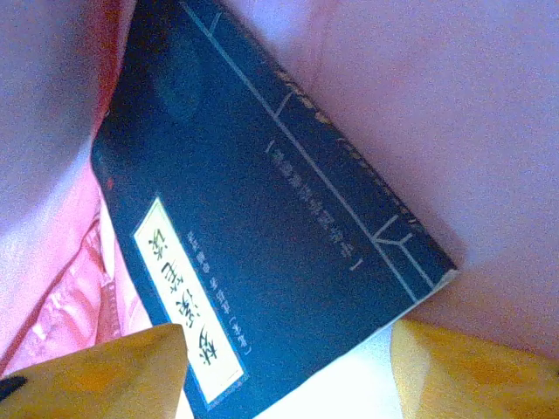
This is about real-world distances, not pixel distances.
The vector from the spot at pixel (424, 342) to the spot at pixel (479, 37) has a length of 6.6 centimeters.
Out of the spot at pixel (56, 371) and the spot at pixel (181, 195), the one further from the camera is the spot at pixel (181, 195).
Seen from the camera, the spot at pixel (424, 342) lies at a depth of 7.4 centimeters.
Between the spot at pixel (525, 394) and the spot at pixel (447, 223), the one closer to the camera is the spot at pixel (525, 394).
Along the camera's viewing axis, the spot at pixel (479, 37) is 7.2 centimeters out.
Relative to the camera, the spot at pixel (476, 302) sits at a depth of 7.7 centimeters.
